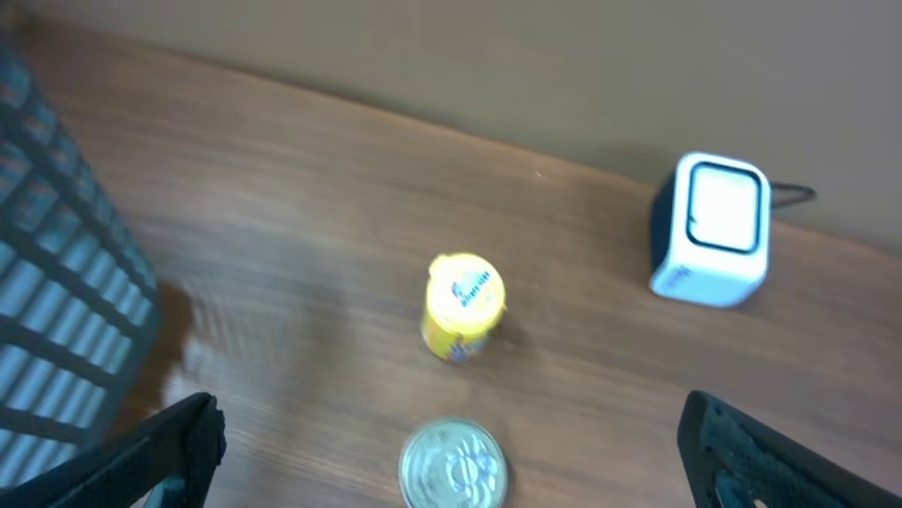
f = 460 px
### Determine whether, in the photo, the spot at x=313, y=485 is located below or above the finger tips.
Below

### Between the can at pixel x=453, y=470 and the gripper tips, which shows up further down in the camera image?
The can at pixel x=453, y=470

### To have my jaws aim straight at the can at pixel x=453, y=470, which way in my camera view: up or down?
Down

